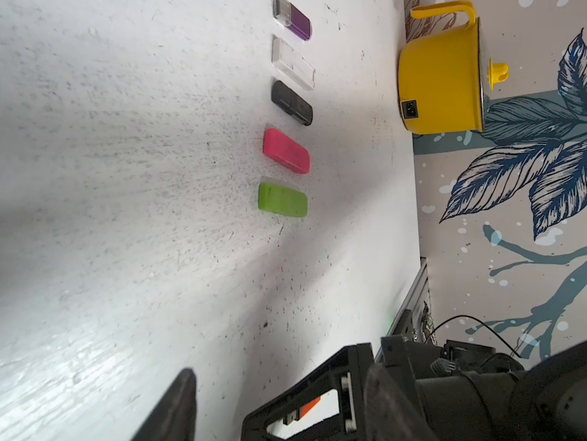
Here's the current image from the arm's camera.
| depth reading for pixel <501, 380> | 19.5 centimetres. |
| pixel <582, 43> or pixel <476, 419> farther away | Pixel <582, 43>. |
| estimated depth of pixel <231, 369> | 20.8 centimetres. |
